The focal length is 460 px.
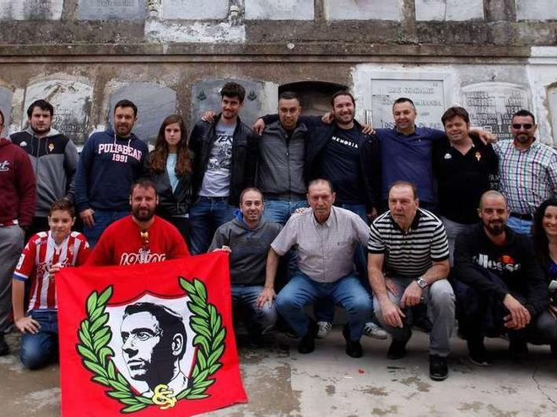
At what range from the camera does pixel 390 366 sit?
375cm

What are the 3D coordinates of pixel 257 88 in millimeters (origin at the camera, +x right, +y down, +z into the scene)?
(-288, -1648, 6329)

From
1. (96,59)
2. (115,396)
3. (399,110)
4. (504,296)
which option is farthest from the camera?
(96,59)

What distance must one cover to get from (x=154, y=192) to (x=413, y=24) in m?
4.84

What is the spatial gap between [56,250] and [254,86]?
3.55m

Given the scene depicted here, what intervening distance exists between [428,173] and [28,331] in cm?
396

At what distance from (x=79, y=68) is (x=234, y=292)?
167 inches

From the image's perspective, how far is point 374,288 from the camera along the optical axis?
3.81 m

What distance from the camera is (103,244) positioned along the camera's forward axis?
3.81 meters

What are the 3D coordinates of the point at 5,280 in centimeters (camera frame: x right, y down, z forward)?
(-246, 65, 405)

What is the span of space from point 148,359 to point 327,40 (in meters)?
5.07

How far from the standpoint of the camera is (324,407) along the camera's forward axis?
2.99 metres

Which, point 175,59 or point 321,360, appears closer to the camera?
point 321,360

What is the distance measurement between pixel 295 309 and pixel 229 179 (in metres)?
1.51

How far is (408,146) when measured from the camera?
4786 millimetres

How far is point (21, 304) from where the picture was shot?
3.79 m

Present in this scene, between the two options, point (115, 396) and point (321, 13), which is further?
point (321, 13)

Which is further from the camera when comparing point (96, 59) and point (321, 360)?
point (96, 59)

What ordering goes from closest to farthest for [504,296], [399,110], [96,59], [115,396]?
[115,396], [504,296], [399,110], [96,59]

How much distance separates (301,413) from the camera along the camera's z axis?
2898 millimetres

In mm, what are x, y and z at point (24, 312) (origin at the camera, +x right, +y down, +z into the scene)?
(-2186, 899, 3860)

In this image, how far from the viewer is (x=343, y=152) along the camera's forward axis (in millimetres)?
4755

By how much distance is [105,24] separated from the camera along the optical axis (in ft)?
21.3
